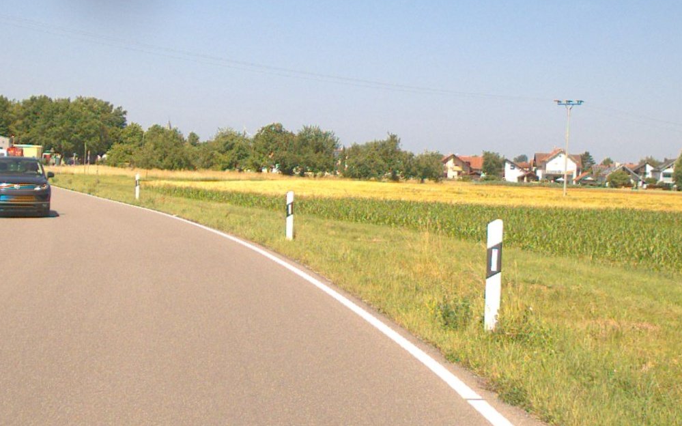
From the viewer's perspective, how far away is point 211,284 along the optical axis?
14.5 metres

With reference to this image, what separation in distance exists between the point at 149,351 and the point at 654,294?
13.8 meters

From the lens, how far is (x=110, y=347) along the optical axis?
9390mm

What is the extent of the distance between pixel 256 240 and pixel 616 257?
454 inches

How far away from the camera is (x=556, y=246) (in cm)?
3310

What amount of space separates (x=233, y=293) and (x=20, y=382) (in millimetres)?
5720

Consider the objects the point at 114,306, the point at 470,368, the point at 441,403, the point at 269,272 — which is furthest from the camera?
the point at 269,272

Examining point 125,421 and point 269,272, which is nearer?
point 125,421

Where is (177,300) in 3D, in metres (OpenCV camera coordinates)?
(-1.90, 0.97, 12.80)

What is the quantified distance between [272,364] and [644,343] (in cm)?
492

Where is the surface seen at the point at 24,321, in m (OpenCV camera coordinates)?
(-3.14, 1.03, 10.88)

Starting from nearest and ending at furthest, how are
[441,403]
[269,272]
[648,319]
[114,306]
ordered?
[441,403]
[114,306]
[648,319]
[269,272]

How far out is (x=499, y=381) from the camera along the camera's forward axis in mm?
7836

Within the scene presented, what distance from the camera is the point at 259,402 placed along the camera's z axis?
7.23 m

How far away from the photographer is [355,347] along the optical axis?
370 inches

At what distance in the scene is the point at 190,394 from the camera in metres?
7.45

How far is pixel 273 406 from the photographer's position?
278 inches

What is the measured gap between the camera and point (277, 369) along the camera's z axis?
839cm

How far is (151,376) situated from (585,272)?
19049mm

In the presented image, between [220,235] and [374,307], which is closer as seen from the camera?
[374,307]

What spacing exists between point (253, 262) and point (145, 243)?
16.6 ft

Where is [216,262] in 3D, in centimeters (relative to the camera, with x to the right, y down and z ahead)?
(-203, 77, 1796)

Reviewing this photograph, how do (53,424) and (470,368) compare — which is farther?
(470,368)
